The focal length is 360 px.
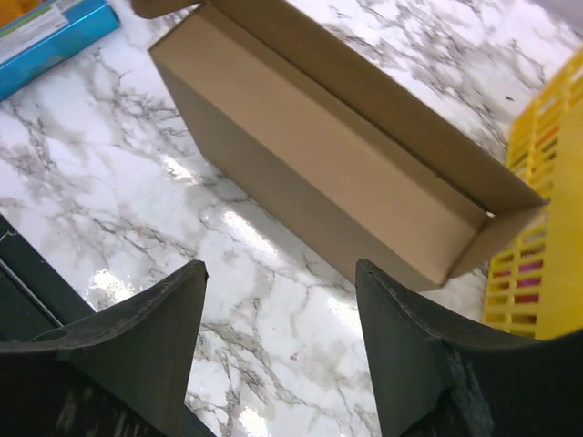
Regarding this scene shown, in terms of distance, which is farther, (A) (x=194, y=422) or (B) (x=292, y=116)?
(A) (x=194, y=422)

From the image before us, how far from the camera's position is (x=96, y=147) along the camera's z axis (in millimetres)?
426

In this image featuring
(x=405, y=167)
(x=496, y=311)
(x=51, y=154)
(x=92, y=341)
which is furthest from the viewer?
(x=51, y=154)

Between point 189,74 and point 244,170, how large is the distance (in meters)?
0.11

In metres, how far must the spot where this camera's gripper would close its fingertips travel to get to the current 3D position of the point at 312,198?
0.12

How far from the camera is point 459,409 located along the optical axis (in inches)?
2.39

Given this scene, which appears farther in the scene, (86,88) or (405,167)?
(86,88)

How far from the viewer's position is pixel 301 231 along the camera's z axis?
0.37 m

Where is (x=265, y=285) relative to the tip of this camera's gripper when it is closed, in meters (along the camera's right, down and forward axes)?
(-0.025, 0.052, 0.246)

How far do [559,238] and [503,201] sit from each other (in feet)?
0.33

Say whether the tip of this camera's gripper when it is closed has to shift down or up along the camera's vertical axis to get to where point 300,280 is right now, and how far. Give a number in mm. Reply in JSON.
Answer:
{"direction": "down", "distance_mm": 47}

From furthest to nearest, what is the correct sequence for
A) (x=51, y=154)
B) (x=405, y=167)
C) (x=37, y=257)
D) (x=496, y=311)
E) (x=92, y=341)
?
(x=51, y=154) → (x=37, y=257) → (x=496, y=311) → (x=405, y=167) → (x=92, y=341)

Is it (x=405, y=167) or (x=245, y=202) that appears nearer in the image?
(x=405, y=167)

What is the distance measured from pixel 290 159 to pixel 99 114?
1.041ft

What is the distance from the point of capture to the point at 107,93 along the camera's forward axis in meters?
0.45

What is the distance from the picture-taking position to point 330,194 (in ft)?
0.79

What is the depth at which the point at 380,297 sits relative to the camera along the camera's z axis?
105 mm

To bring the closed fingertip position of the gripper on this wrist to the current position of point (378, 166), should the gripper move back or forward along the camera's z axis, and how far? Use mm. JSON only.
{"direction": "forward", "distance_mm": 99}

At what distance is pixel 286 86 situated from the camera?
0.848ft

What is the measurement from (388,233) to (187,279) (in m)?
0.15

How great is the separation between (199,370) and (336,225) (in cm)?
22.3

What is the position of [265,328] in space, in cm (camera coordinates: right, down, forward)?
(-3.1, 11.6, 38.4)

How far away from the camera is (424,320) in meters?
0.08

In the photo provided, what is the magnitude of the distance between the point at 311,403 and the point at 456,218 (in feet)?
0.81

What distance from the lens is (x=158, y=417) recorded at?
0.10 metres

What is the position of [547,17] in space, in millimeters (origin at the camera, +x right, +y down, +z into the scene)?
(363, -291, 508)

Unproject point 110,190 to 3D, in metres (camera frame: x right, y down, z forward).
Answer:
(-0.213, -0.035, 0.414)
